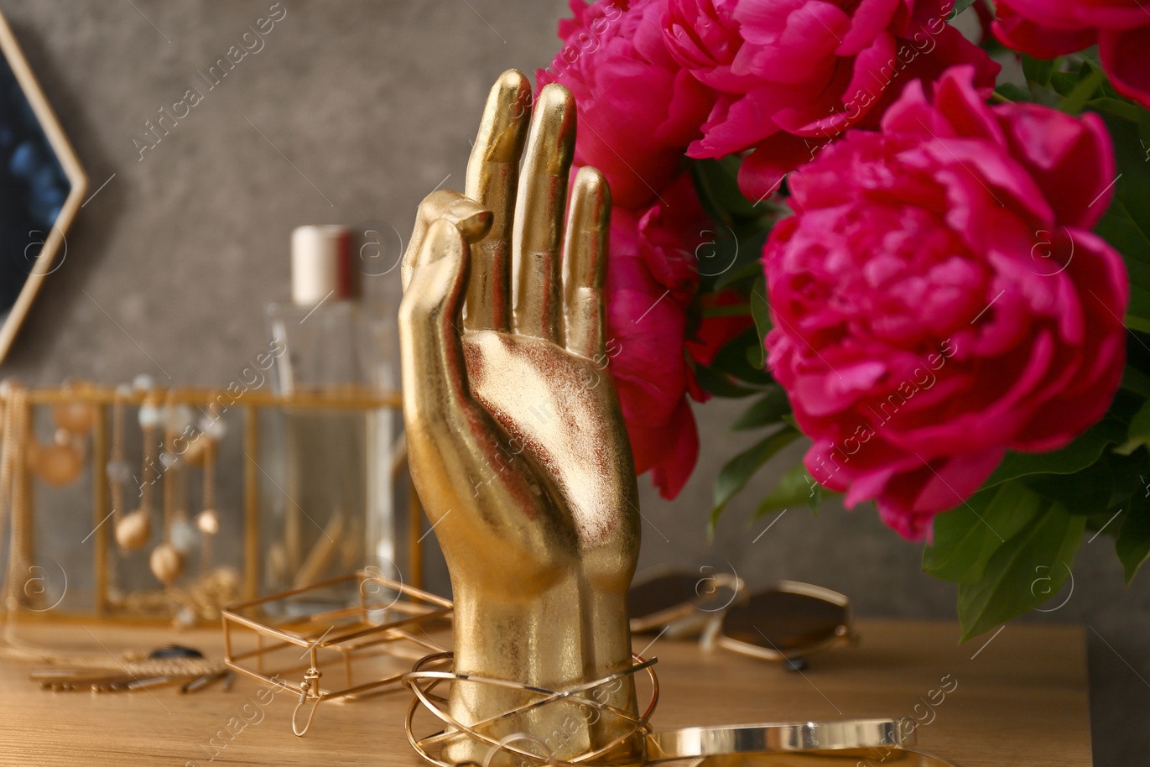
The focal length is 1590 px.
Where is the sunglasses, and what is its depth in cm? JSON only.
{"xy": [745, 615], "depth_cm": 51.9}
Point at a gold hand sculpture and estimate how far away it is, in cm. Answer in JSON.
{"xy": [522, 425], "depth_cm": 39.3}
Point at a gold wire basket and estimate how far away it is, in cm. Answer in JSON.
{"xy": [334, 637], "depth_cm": 49.8}
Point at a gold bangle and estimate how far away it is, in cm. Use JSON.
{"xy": [783, 736], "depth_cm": 39.4}
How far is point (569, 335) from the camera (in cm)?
40.9
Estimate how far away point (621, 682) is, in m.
0.397
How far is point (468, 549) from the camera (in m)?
0.384
